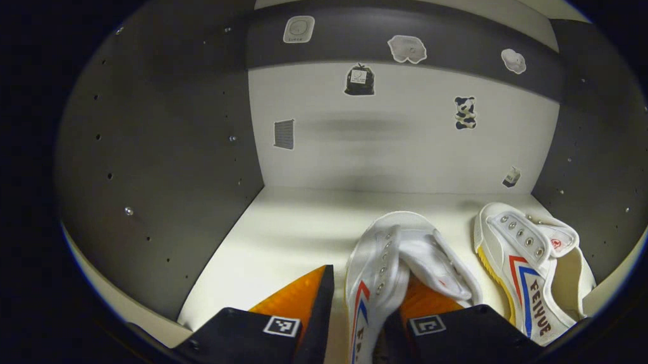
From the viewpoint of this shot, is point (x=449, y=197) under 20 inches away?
Yes.
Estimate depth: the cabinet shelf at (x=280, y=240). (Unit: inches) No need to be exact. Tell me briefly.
About 9 inches.
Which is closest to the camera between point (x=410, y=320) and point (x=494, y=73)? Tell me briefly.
Point (x=410, y=320) is in front.
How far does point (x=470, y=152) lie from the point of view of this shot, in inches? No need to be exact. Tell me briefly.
That's 10 inches.
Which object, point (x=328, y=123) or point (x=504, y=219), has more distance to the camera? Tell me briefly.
It would be point (x=328, y=123).
